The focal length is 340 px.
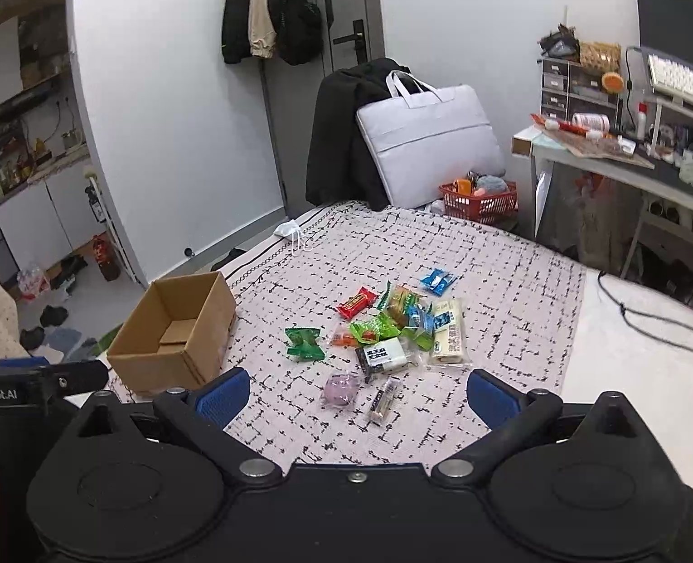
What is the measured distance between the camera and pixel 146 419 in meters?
0.076

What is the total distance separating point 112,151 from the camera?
3.761 ft

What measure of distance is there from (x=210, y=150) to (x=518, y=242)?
1.483m

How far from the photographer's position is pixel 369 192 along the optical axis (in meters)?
0.835

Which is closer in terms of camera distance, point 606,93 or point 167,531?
point 167,531

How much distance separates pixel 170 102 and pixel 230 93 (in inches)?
13.23

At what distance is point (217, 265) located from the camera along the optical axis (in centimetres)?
156.0

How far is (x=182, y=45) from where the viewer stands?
1.168 metres

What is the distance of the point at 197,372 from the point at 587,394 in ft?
1.787

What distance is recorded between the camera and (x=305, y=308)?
1.963 ft

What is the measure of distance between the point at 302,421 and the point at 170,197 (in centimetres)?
143.4

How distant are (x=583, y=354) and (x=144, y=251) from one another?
1.701m

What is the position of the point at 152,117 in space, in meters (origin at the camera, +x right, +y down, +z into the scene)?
(-0.886, -0.749, 1.231)

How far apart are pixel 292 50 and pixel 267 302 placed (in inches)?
46.56

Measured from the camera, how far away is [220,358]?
50.2 centimetres

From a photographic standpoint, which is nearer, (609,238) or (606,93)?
(606,93)

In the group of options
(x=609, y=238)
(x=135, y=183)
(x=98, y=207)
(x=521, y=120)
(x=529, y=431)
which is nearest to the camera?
(x=529, y=431)

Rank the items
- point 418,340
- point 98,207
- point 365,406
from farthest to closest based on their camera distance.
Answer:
point 98,207, point 418,340, point 365,406

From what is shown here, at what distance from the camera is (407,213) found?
806 mm

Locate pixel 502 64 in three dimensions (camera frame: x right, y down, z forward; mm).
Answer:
(487, -695, 830)

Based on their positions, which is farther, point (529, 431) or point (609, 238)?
point (609, 238)

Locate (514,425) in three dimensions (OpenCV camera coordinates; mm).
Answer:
(40, 34, 69)

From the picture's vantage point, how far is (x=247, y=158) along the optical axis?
67.30 inches
